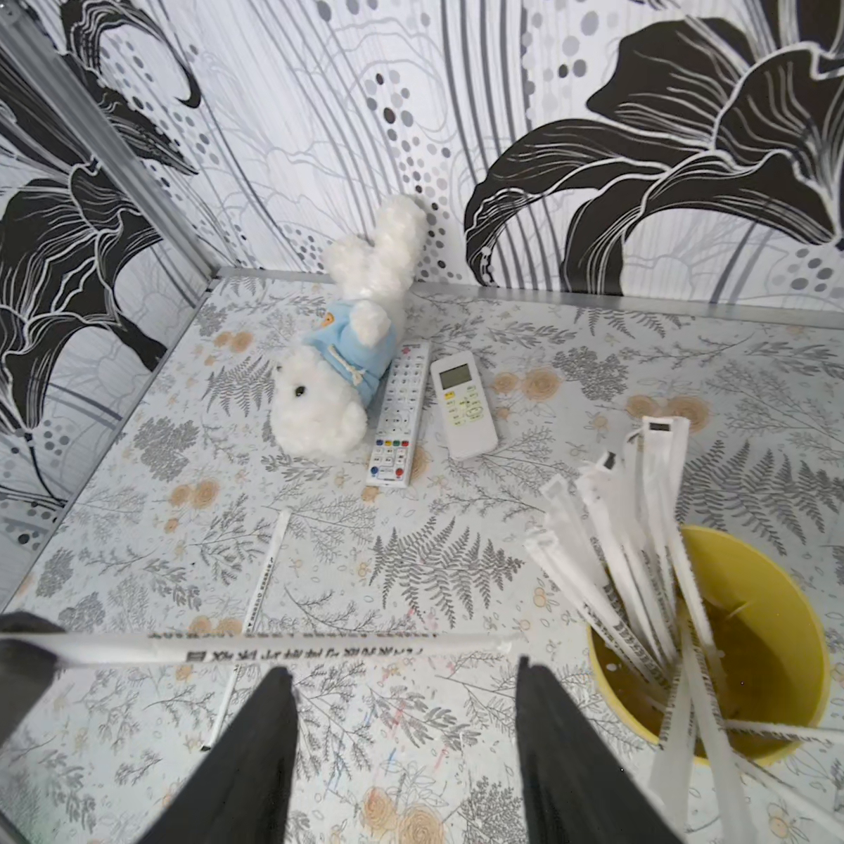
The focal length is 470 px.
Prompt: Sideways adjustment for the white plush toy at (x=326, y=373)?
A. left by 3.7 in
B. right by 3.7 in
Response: A.

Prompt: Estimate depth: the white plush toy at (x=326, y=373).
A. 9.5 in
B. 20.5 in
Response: B.

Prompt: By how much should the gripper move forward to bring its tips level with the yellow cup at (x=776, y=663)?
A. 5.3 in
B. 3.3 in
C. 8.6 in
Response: A.

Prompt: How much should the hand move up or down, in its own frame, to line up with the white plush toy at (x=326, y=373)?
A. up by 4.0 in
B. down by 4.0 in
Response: B.

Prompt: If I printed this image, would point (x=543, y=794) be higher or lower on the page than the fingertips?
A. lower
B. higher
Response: A.

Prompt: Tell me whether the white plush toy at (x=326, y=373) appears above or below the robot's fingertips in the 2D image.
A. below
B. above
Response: B.

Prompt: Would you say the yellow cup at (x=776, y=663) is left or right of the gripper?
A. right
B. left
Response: A.

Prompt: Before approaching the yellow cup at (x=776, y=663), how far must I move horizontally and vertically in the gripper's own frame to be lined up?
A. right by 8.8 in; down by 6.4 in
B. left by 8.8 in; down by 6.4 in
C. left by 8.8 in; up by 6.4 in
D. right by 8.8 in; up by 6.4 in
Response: A.

